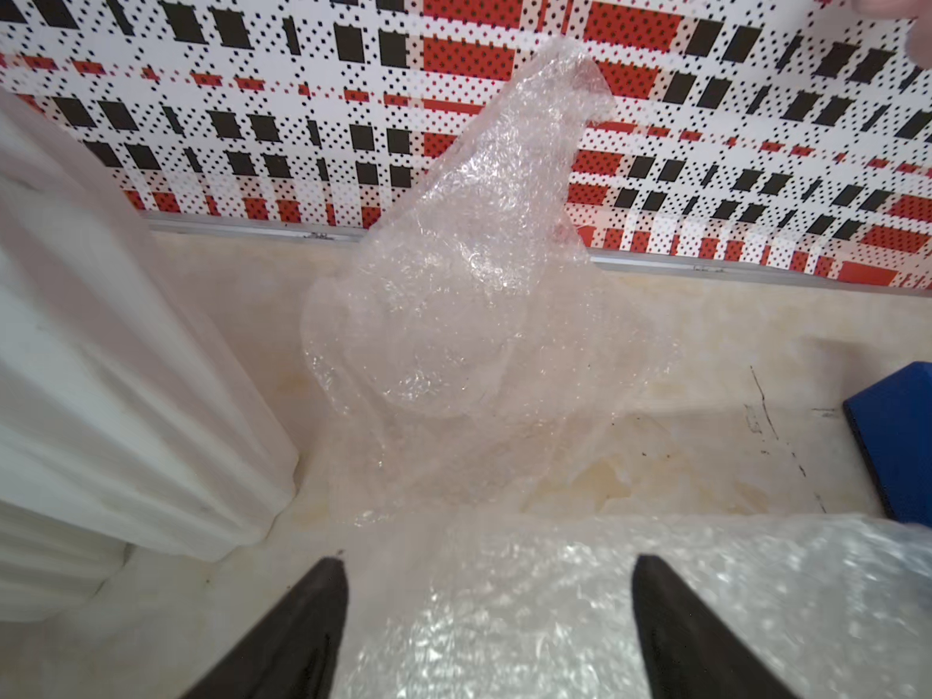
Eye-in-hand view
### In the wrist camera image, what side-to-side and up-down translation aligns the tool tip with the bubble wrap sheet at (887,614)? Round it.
10 inches to the right, 7 inches down.

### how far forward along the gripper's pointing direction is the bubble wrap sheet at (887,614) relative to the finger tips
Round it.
4 inches.

